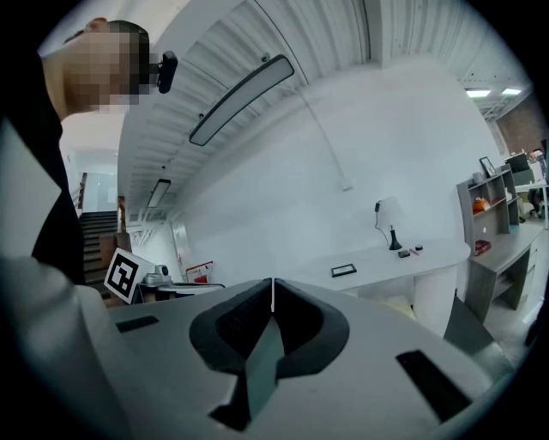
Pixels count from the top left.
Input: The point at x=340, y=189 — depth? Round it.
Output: 105 centimeters
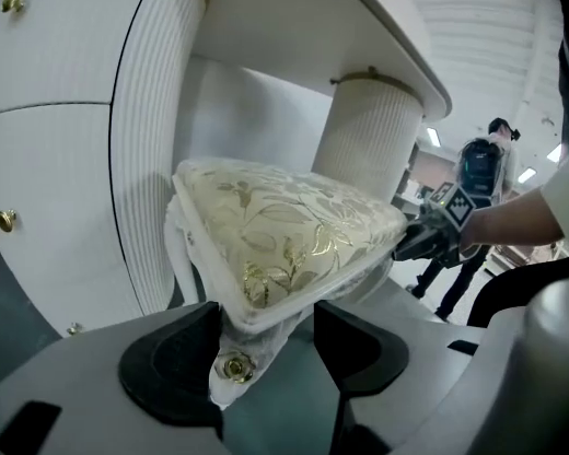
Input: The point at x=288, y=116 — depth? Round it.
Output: 53 centimeters
